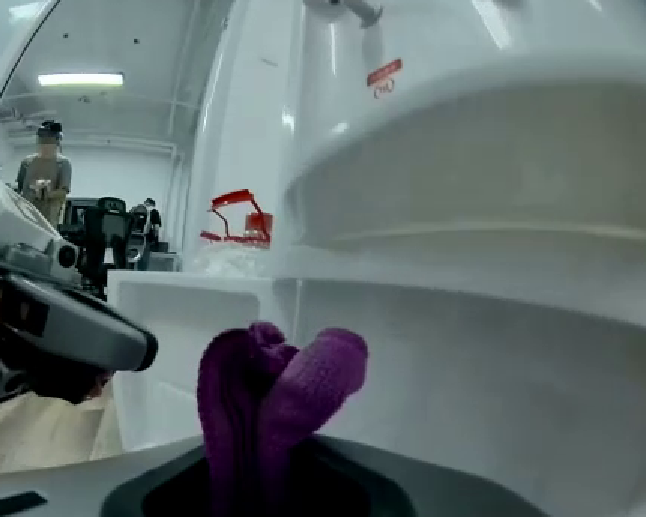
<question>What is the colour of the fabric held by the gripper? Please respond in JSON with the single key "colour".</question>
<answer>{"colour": "purple"}</answer>
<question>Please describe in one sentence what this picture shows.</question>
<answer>A gripper holds a piece of soft fabric in front of a glossy white moulded surface, while a person and some equipment are visible in a bright room in the background.</answer>
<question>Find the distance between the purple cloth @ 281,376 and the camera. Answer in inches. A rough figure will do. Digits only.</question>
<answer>3</answer>
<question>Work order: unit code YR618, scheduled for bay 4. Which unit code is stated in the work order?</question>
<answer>YR618</answer>
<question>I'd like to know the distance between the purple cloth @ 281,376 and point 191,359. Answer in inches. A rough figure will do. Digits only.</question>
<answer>10</answer>
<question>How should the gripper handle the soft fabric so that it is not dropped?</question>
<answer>Keep a firm, steady grip.</answer>
